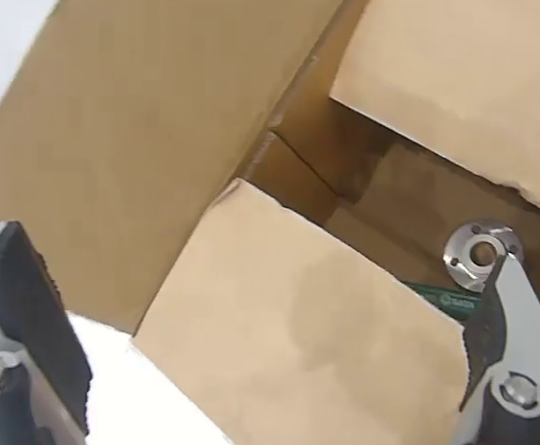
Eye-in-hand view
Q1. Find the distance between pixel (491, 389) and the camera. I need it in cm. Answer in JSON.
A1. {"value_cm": 7.9}

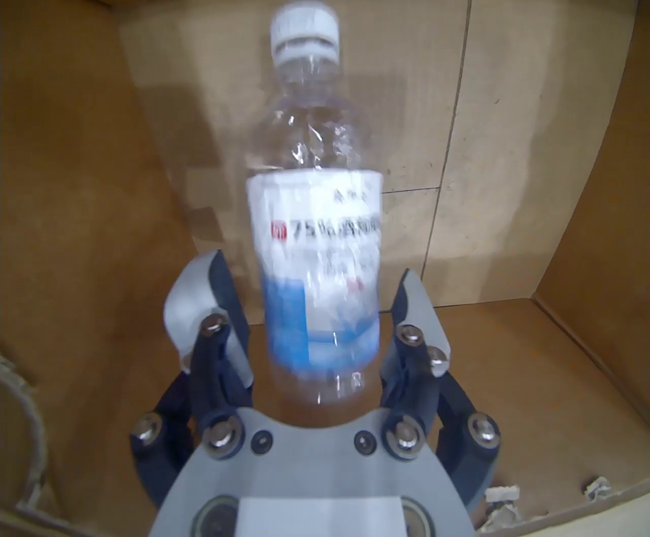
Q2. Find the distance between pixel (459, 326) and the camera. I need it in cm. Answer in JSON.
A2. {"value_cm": 20.8}

